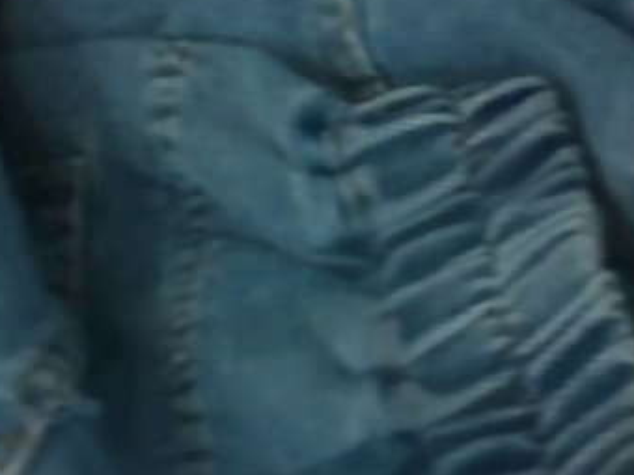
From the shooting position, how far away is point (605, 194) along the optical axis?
0.696 feet

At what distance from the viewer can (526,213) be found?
0.681 feet

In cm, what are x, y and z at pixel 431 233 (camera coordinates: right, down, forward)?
(2.1, -0.1, 21.4)

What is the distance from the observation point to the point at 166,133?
26.9 centimetres

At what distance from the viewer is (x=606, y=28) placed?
8.64 inches

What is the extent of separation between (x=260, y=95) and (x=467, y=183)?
59 mm

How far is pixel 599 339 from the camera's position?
18.7cm

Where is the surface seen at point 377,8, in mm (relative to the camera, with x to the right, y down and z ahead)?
(13, -48, 245)

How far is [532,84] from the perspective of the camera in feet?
0.728

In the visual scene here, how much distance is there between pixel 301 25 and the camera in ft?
0.839

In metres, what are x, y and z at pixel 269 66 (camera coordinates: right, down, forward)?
(-0.011, -0.038, 0.256)

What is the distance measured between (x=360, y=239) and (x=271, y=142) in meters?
0.034

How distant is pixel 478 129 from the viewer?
0.721ft

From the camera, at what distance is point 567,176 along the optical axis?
0.687 ft
